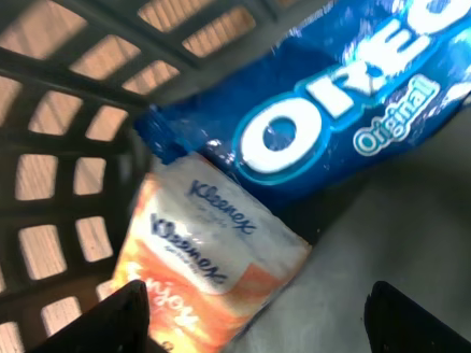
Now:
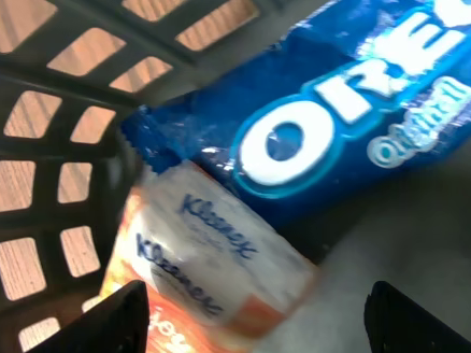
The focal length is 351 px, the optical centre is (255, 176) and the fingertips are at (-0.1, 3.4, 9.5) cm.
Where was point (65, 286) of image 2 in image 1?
[82, 269]
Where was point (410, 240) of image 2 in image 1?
[392, 224]
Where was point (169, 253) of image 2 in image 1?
[180, 229]
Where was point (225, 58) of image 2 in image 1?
[226, 63]
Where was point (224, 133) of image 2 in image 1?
[226, 128]
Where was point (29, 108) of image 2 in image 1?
[52, 107]
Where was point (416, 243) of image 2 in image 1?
[397, 227]
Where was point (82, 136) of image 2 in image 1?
[97, 133]
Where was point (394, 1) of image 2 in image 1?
[372, 11]
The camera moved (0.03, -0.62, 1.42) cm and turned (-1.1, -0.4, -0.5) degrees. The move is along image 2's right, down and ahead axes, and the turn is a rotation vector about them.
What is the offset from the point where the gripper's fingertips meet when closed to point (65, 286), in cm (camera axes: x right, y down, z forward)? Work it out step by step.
Same point in image 1: (82, 269)
Lens distortion: small
With the camera's turn undone = (82, 269) rotated by (1.1, 0.4, 0.5) degrees = (85, 260)
Parallax in y = 260 - 286 = -26 px
Pixels from centre = 260 - 176 = 84 px
Depth = (focal length * move down - pixels from centre * move ahead) / parallax = (351 * (-0.62) - 84 * 1.42) / (-26) = (-217.62 - 119.28) / (-26) = -336.9 / (-26) = 13.0 cm
Right of the camera = (x - centre x) * depth / focal length = (65 - 255) * 13.0 / 351 = -7.0 cm
Down from the camera = (y - centre y) * depth / focal length = (286 - 176) * 13.0 / 351 = 4.1 cm
From the fingertips = (right, down, depth) - fingertips = (-7.0, 4.1, 13.0) - (-0.1, 3.4, 9.5) = (-6.9, 0.7, 3.5) cm
Between the fingers? no
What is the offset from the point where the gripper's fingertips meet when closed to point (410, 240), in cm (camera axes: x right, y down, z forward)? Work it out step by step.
Same point in image 1: (392, 224)
Lens distortion: small
With the camera's turn undone = (392, 224) rotated by (1.1, 0.4, 0.5) degrees = (394, 218)
Parallax in y = 218 - 240 = -22 px
Pixels from centre = 218 - 176 = 42 px
Depth = (focal length * move down - pixels from centre * move ahead) / parallax = (351 * (-0.62) - 42 * 1.42) / (-22) = (-217.62 - 59.64) / (-22) = -277.26 / (-22) = 12.6 cm
Right of the camera = (x - centre x) * depth / focal length = (410 - 255) * 12.6 / 351 = 5.6 cm
Down from the camera = (y - centre y) * depth / focal length = (240 - 176) * 12.6 / 351 = 2.3 cm
From the fingertips = (right, down, depth) - fingertips = (5.6, 2.3, 12.6) - (-0.1, 3.4, 9.5) = (5.7, -1.1, 3.1) cm
Between the fingers? no
